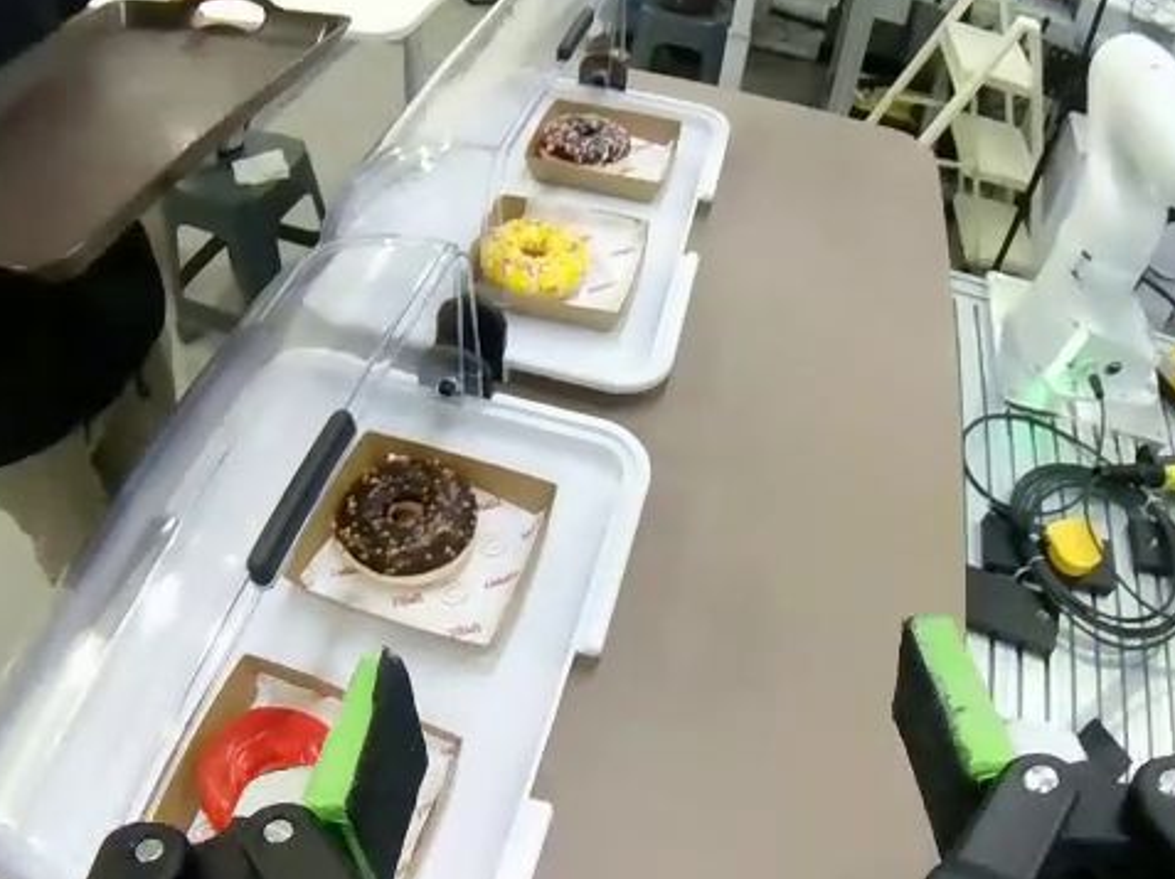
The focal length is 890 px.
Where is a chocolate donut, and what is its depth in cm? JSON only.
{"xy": [407, 518], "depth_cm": 56.7}
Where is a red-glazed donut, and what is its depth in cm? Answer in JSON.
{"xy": [269, 739], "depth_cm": 45.2}
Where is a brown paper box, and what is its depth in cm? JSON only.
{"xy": [654, 129], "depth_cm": 94.3}
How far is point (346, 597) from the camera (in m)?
0.548
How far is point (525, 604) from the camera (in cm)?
56.0
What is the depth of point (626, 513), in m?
0.592
